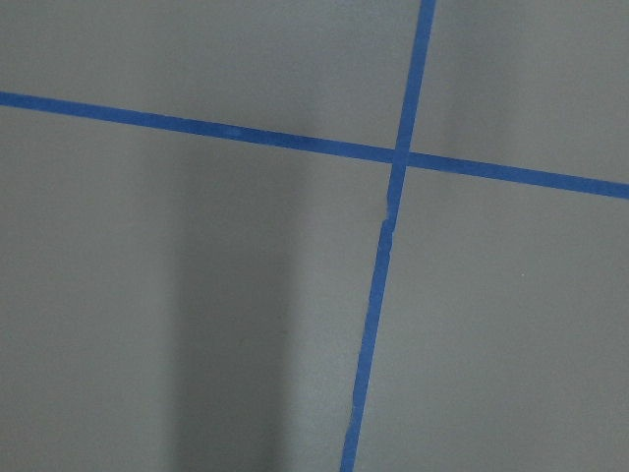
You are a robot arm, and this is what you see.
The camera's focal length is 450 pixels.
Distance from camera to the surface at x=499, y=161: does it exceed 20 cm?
Yes.
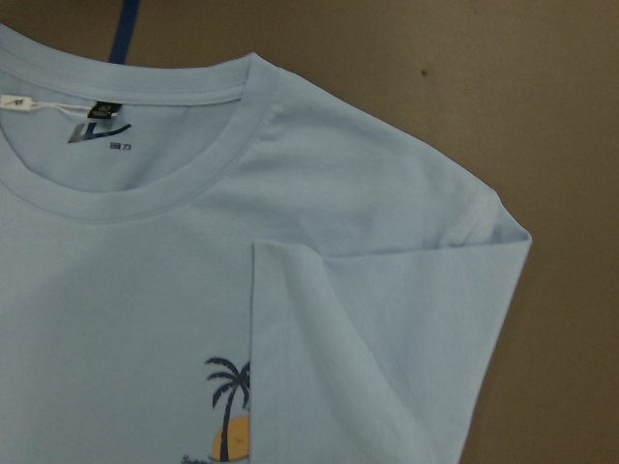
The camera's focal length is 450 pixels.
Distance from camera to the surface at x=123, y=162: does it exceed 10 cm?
Yes.
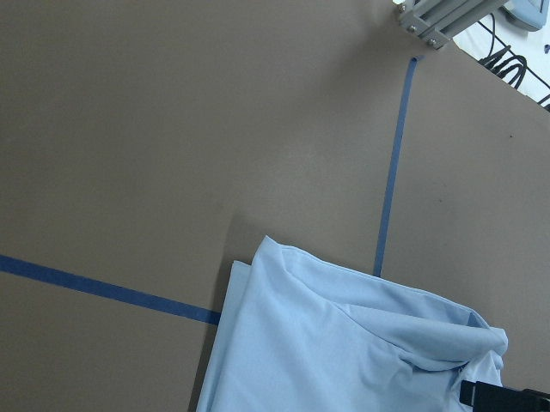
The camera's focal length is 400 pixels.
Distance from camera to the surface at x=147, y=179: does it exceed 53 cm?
No.
